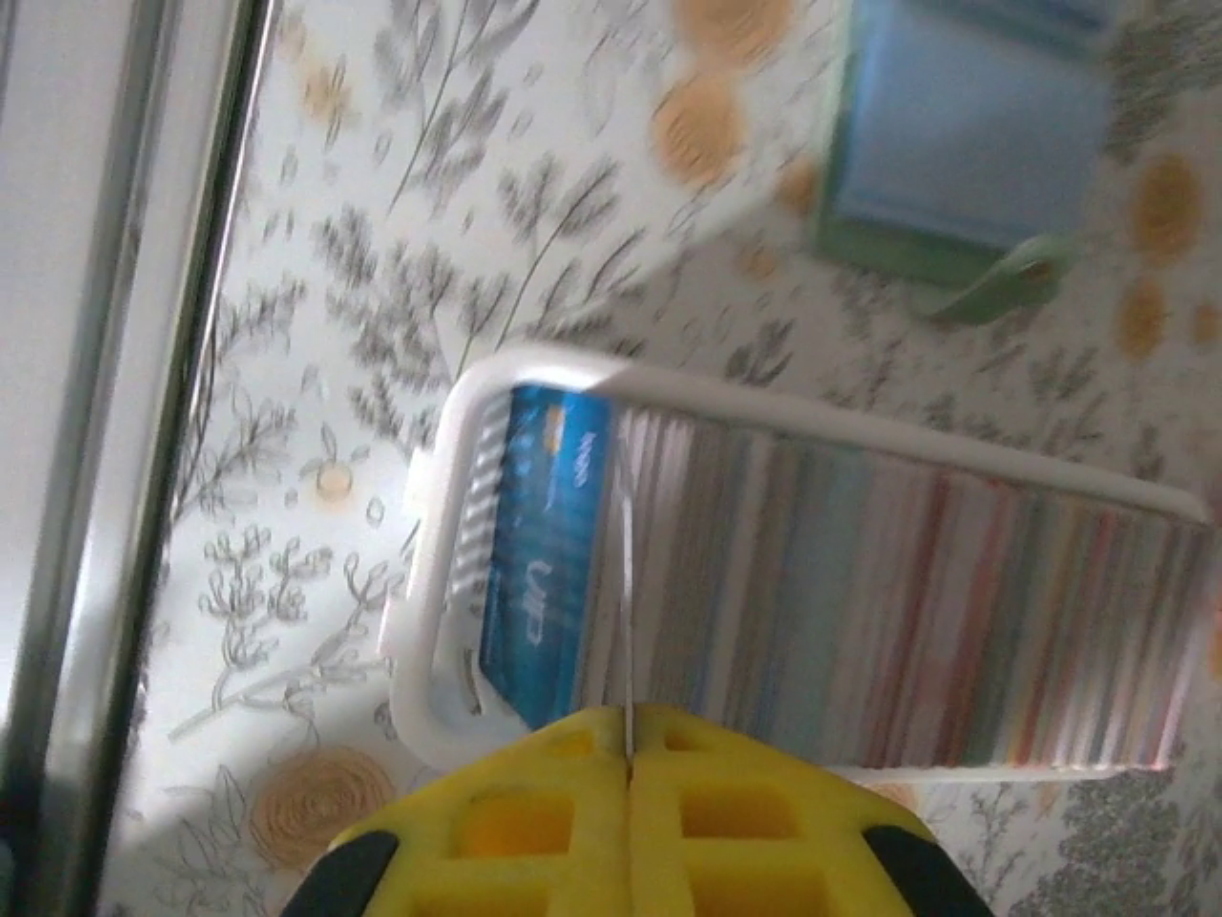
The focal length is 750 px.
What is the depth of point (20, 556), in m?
0.176
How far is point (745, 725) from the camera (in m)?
0.186
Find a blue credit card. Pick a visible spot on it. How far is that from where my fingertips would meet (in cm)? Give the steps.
Where the fingertips would meet: at (626, 742), depth ≈ 9.3 cm
Blue credit card: at (558, 440), depth ≈ 17.8 cm
Forward = object depth - fingertip depth = 17.8 - 9.3 = 8.5 cm
Right of the fingertips ≈ -1.5 cm
Down from the fingertips ≈ -4.0 cm
Distance = sqrt(forward^2 + right^2 + down^2) = sqrt(8.5^2 + (-1.5)^2 + (-4.0)^2) = 9.5 cm
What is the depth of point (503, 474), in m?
0.208
